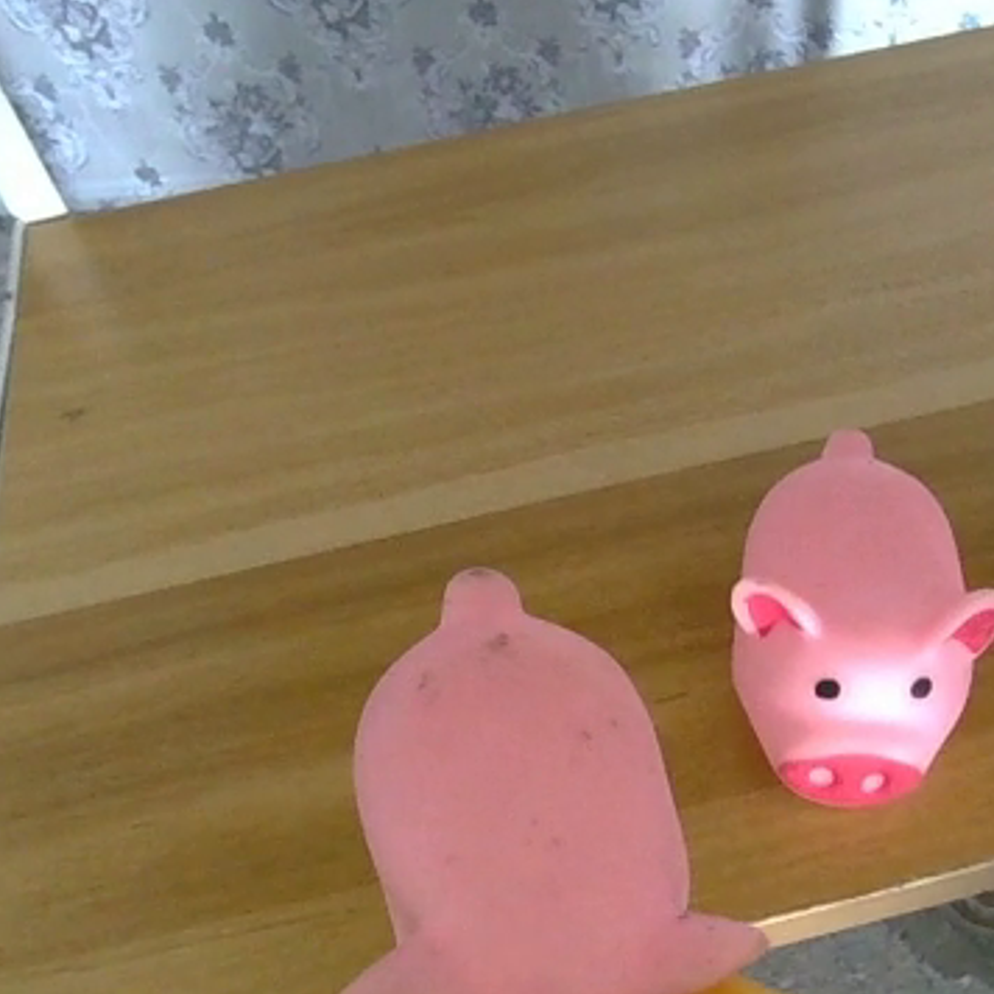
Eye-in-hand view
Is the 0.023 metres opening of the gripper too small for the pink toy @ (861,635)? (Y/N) Y
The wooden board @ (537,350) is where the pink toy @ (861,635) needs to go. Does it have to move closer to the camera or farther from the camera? Farther
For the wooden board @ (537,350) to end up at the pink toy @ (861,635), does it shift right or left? Right
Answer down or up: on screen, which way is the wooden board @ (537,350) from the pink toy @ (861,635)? Up
